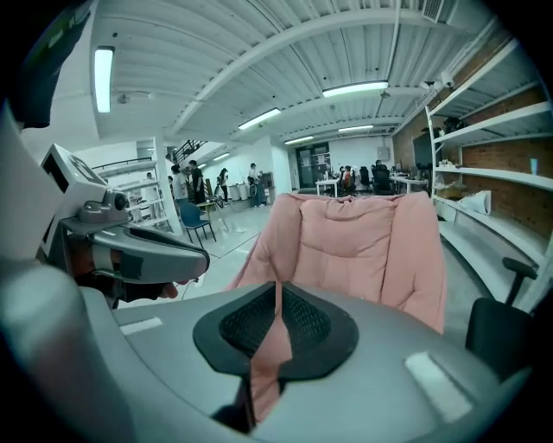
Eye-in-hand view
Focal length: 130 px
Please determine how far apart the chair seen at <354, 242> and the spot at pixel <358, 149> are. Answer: 582.2 cm
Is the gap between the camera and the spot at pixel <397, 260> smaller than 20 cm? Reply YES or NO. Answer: NO
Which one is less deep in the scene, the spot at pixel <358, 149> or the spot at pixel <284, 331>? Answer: the spot at pixel <284, 331>
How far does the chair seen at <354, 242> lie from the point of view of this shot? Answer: 42.9 cm
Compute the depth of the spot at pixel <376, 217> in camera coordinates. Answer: 39.5 cm
